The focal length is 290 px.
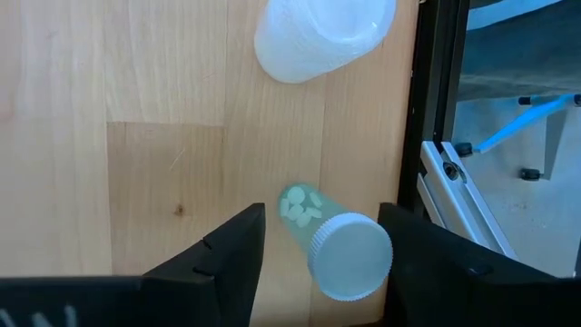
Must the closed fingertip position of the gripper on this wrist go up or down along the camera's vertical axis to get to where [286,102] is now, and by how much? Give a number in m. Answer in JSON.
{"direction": "up", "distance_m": 0.050}

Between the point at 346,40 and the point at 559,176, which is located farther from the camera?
the point at 559,176

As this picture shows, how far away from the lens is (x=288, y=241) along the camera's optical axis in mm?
153

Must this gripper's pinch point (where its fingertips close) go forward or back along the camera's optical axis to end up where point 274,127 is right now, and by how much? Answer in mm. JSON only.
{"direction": "forward", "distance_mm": 31}

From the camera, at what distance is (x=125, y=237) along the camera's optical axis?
0.131m

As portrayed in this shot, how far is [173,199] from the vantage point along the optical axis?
134 mm

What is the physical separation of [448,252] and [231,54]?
4.47 inches

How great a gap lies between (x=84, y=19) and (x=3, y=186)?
0.074 meters

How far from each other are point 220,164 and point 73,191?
2.42 inches

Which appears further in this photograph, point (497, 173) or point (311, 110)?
point (497, 173)

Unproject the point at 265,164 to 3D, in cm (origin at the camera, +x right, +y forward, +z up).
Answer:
(-1.3, 14.3, 0.1)

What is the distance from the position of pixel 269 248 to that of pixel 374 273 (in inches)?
2.83

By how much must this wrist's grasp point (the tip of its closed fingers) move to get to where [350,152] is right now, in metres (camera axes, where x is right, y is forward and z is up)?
(0.020, 0.045, 0.026)

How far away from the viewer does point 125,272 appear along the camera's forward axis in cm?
13.4

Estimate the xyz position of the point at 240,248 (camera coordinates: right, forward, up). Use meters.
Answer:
(-0.013, 0.073, -0.021)

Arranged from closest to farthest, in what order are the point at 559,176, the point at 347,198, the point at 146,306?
the point at 146,306
the point at 347,198
the point at 559,176

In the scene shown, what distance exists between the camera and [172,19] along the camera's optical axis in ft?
0.399

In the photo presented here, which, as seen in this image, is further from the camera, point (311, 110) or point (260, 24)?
point (311, 110)

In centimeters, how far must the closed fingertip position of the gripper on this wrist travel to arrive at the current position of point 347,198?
5.2

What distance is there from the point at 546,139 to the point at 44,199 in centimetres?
167.9

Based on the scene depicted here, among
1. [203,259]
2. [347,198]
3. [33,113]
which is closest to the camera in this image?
[203,259]

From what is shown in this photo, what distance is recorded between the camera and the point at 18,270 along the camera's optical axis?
0.122 meters

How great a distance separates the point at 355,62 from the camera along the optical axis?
5.78 inches

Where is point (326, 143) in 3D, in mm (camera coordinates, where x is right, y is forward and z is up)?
(17, 150, 12)

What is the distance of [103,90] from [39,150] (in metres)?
0.035

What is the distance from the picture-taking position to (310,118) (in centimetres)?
14.5

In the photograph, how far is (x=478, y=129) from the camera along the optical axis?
119.4cm
